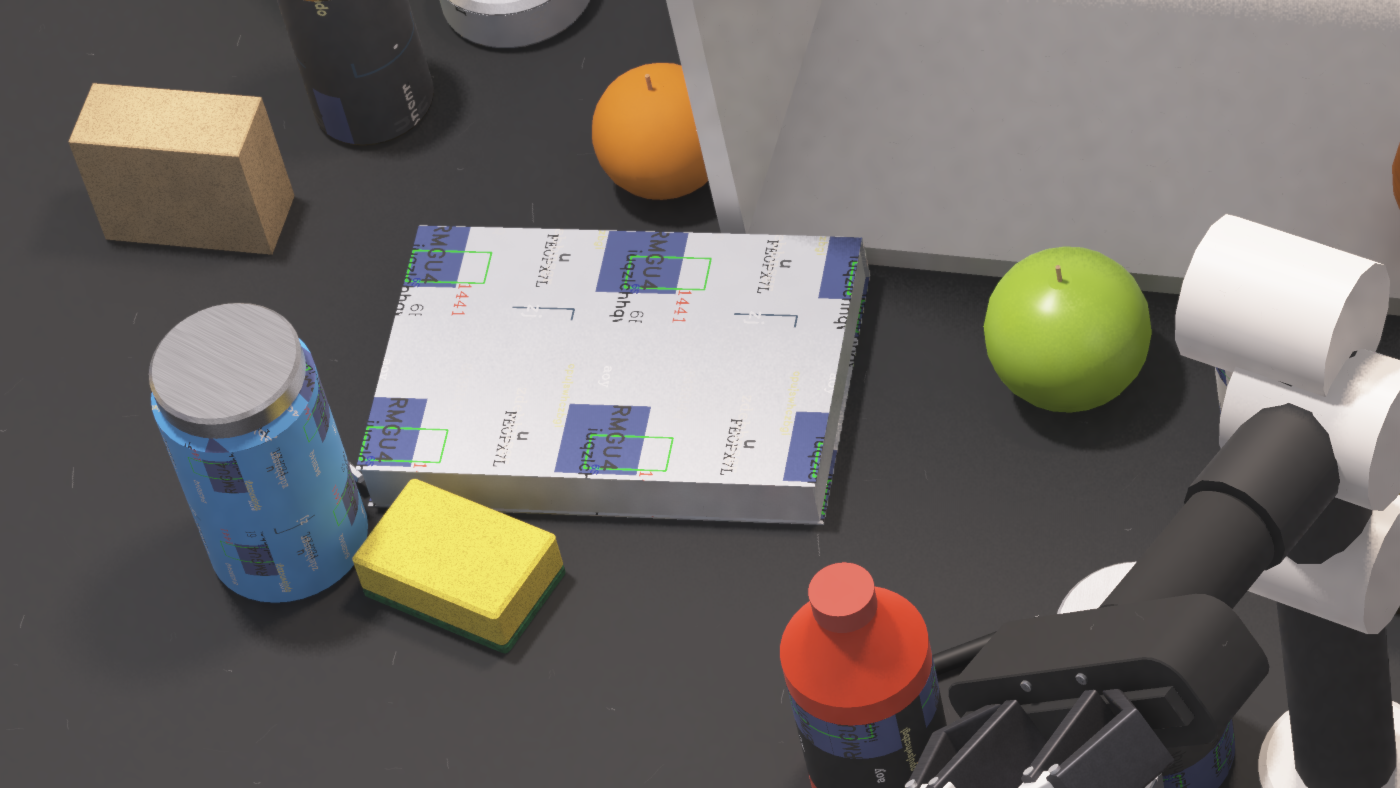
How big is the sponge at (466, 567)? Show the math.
True span ≈ 9.3 cm
Opposite edges: (373, 529), (545, 600)
Span in the image = √((545 - 373)² + (600 - 529)²) = 186 px
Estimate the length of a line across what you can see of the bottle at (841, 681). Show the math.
True span ≈ 6.8 cm
Opposite edges: (788, 693), (933, 662)
Span in the image = √((933 - 788)² + (693 - 662)²) = 148 px
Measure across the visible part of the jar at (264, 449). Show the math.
True span ≈ 8.0 cm
Opposite edges: (179, 479), (335, 425)
Span in the image = √((335 - 179)² + (479 - 425)²) = 165 px
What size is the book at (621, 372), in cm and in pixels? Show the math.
True span ≈ 23.7 cm
Opposite edges: (383, 363), (849, 381)
Span in the image = √((849 - 383)² + (381 - 363)²) = 466 px
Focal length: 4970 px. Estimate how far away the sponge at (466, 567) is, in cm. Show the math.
Distance = focal length · true span / span in the image = 4970 · 9.3 / 186 = 248.5 cm
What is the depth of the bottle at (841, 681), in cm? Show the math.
Distance = focal length · true span / span in the image = 4970 · 6.8 / 148 = 228.4 cm
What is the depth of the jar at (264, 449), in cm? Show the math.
Distance = focal length · true span / span in the image = 4970 · 8.0 / 165 = 241.0 cm
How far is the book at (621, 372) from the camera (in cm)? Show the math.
Distance = focal length · true span / span in the image = 4970 · 23.7 / 466 = 252.8 cm
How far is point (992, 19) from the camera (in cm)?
262.7
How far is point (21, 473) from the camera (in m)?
2.554
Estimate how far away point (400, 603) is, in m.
2.452
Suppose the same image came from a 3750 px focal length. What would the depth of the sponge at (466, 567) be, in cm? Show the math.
Distance = focal length · true span / span in the image = 3750 · 9.3 / 186 = 187.5 cm
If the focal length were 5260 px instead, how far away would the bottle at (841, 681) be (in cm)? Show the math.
Distance = focal length · true span / span in the image = 5260 · 6.8 / 148 = 241.7 cm
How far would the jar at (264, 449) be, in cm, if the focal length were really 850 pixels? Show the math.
Distance = focal length · true span / span in the image = 850 · 8.0 / 165 = 41.2 cm
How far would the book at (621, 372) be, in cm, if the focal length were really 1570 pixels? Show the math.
Distance = focal length · true span / span in the image = 1570 · 23.7 / 466 = 79.8 cm
